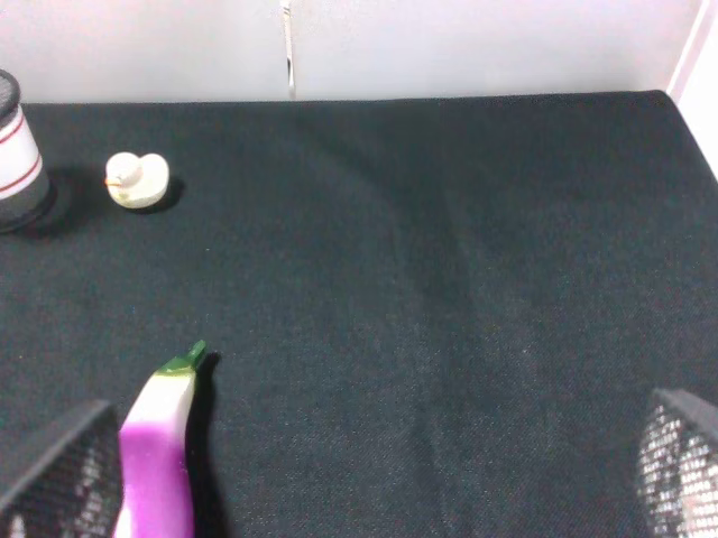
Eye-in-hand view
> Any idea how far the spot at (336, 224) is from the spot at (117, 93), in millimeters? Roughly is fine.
Approximately 279 mm.
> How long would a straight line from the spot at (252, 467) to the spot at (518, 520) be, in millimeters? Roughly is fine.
Approximately 153 mm.
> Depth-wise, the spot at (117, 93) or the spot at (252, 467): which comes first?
The spot at (252, 467).
